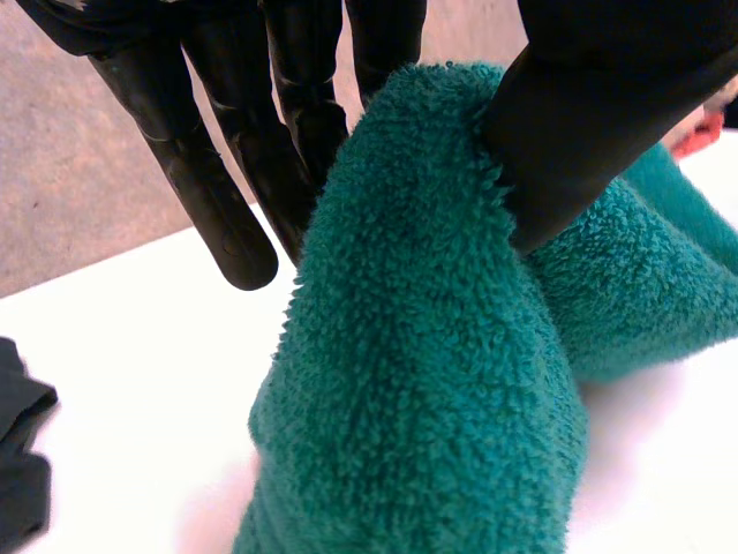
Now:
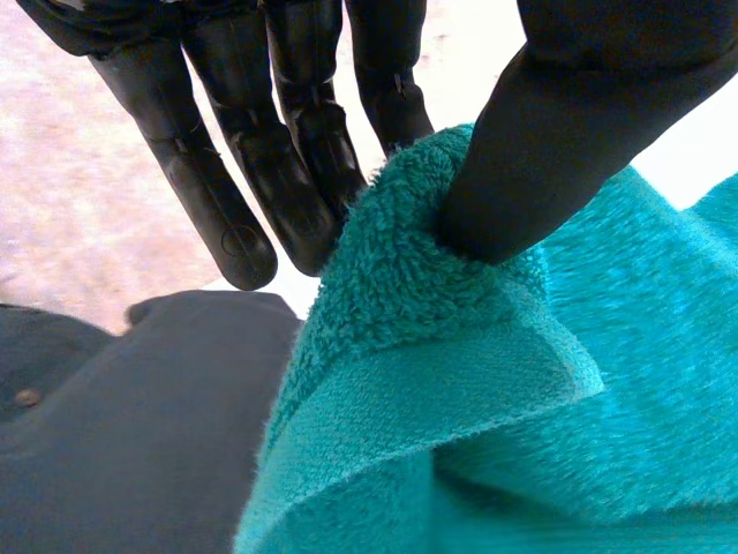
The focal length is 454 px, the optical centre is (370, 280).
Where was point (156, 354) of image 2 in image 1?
out of view
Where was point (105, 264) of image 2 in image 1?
out of view
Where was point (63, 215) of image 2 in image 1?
out of view
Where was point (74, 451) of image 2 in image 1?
out of view
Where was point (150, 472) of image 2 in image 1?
out of view
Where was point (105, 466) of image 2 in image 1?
out of view
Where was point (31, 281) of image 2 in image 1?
out of view
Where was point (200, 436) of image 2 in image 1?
out of view
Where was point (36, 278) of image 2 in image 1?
out of view
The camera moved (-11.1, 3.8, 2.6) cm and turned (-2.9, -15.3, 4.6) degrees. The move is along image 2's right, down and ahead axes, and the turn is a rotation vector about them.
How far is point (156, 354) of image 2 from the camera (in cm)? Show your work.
In image 1: out of view, so can't triangulate
Estimated depth ≈ 35.5 cm
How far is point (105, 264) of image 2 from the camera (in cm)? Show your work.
In image 1: out of view, so can't triangulate
Estimated depth ≈ 60.7 cm
